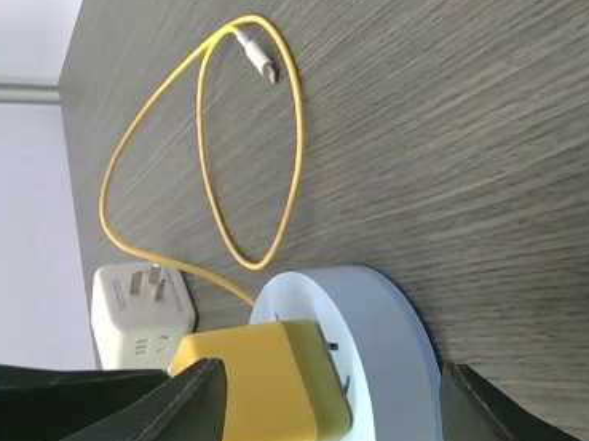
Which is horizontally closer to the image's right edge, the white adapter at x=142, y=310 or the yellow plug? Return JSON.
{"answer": "the yellow plug"}
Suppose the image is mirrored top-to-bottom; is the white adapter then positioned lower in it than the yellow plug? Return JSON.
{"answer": "yes"}
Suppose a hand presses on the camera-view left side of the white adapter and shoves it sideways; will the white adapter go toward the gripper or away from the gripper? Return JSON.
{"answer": "toward the gripper"}
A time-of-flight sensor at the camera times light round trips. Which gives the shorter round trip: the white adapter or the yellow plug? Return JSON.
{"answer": "the yellow plug"}
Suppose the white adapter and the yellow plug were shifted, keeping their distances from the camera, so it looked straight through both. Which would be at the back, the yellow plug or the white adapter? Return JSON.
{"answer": "the white adapter"}
